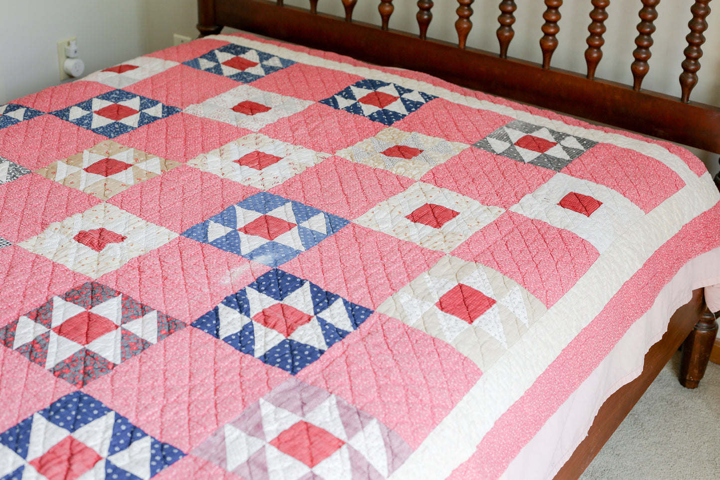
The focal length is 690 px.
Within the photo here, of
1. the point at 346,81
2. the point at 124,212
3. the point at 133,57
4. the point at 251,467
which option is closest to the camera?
the point at 251,467

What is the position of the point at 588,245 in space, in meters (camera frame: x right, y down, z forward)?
(0.42, 0.01, 1.26)

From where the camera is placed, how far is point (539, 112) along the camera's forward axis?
1.75 meters

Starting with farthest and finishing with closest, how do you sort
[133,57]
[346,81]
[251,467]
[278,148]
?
1. [133,57]
2. [346,81]
3. [278,148]
4. [251,467]

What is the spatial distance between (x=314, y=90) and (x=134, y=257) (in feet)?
2.72

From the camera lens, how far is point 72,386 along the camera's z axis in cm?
93

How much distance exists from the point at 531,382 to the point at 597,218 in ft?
1.42

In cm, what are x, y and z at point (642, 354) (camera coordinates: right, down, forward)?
(56, 23, 137)

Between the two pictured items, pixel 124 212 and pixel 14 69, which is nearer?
pixel 124 212

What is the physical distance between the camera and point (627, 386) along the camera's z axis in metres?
1.47

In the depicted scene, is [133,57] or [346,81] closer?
[346,81]

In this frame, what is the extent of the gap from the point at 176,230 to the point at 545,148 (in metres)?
0.84

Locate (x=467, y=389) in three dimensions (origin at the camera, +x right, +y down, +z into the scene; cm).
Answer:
(15, 21, 96)

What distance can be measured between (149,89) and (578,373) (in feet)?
4.37

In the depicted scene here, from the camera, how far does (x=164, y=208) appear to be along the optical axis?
1.35m

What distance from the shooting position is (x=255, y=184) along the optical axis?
1444 millimetres

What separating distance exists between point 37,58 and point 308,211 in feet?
5.18

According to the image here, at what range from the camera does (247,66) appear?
2.01 m

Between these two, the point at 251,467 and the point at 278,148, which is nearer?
the point at 251,467

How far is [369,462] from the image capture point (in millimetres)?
835

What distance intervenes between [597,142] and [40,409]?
1282 mm

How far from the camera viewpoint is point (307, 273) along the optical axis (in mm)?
1169

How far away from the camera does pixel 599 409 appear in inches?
52.7
